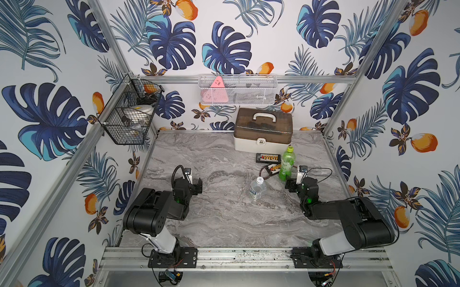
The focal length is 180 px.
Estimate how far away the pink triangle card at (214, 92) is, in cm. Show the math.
Edges: (213, 80), (216, 103)
True size ≈ 11.5 cm
Apparent size = √((216 − 213)² + (103 − 80)²) = 23 px
Depth = focal length × true size / apparent size = 180 × 11.5 / 23 = 90.0 cm
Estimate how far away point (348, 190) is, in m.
1.016
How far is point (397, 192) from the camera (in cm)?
72.1
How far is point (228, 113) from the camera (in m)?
1.166
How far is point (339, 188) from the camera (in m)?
0.975
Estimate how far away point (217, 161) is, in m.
1.089
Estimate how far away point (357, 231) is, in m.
0.448
